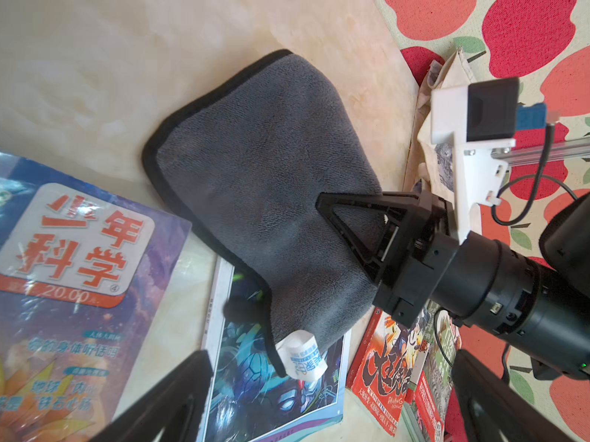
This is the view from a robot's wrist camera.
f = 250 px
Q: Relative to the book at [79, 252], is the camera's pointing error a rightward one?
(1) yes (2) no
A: (1) yes
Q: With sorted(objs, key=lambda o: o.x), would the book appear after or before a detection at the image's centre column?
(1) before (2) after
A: (1) before
